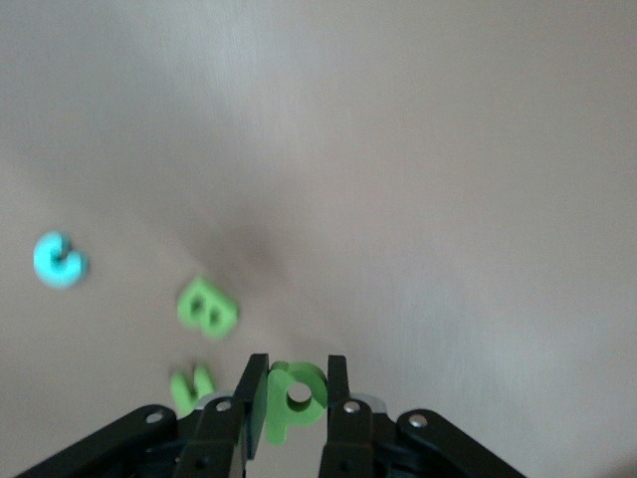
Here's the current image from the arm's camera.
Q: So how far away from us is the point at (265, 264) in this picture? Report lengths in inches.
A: 8.8 inches
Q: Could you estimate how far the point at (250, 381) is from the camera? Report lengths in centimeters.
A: 13.7 centimeters
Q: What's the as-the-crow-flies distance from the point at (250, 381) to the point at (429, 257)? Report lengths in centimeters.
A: 13.4 centimeters
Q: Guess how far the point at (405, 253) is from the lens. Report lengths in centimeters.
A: 22.7 centimeters
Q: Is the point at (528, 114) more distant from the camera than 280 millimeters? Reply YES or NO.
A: NO
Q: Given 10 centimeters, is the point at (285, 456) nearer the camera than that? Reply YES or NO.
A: NO
